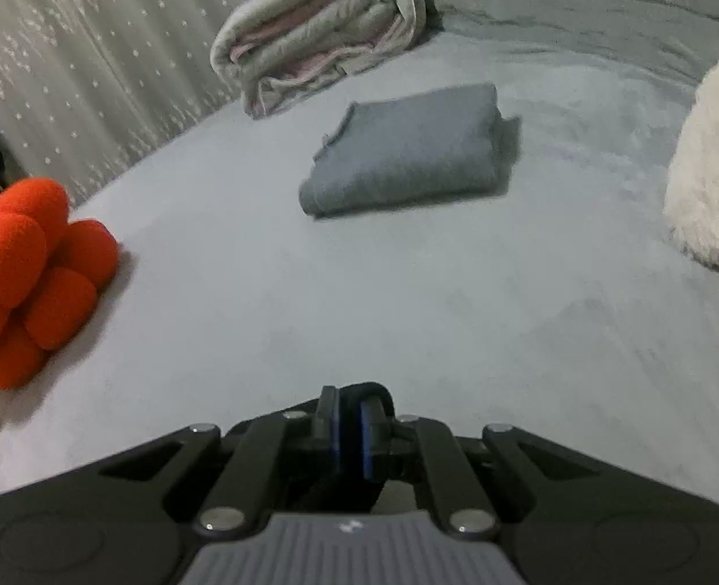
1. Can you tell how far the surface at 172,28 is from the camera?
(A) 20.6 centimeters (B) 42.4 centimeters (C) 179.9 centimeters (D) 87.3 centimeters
C
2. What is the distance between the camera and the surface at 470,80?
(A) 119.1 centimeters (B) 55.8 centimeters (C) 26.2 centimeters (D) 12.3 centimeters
B
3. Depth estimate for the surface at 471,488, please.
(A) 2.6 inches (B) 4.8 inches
A
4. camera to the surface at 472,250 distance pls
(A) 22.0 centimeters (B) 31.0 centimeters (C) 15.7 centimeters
B
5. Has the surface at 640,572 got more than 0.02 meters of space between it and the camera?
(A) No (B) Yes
B
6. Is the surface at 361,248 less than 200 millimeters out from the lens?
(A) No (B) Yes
A
